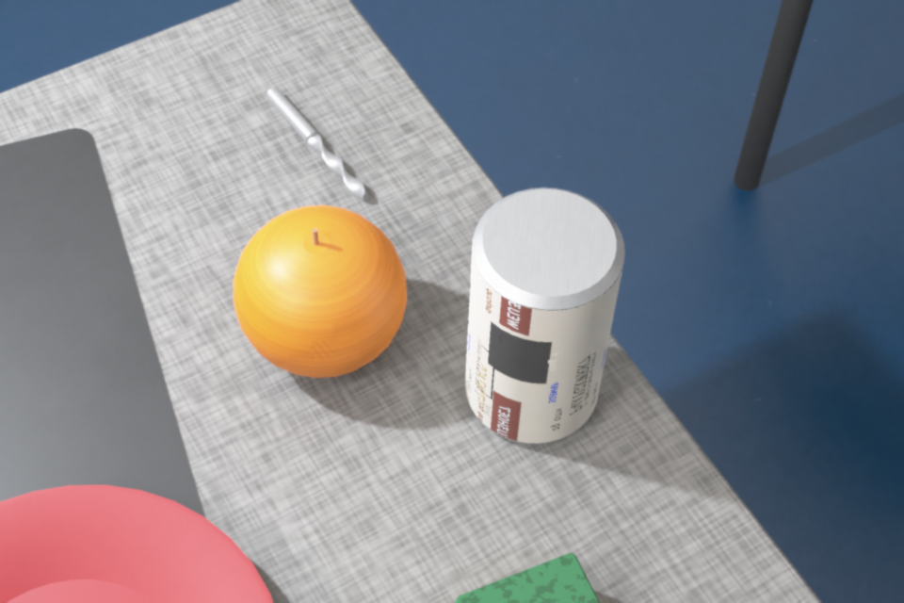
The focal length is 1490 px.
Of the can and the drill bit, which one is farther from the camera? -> drill bit
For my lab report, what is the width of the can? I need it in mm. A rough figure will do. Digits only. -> 64
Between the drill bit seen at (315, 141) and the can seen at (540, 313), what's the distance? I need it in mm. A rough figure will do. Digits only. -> 244
